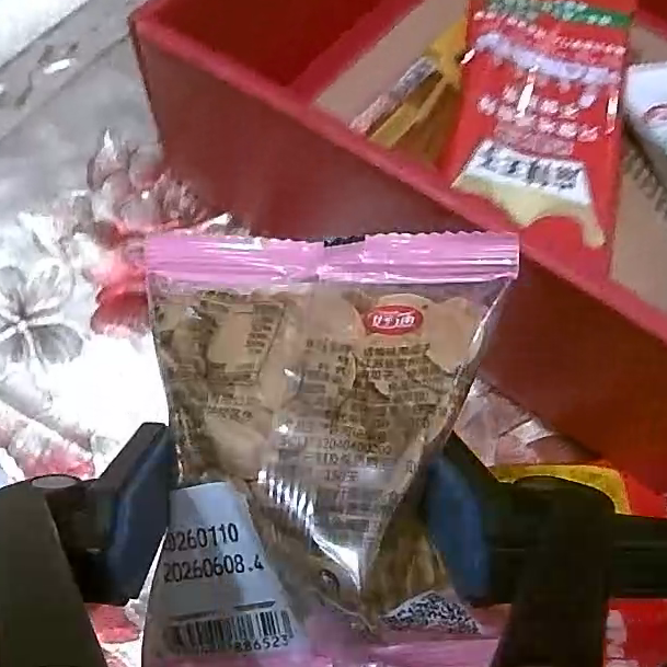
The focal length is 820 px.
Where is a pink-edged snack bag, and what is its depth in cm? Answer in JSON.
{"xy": [318, 361], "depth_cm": 13.6}
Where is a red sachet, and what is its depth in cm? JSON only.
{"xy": [542, 99], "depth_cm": 25.1}
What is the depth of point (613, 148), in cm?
24.3
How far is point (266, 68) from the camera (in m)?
0.270
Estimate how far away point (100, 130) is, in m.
0.281
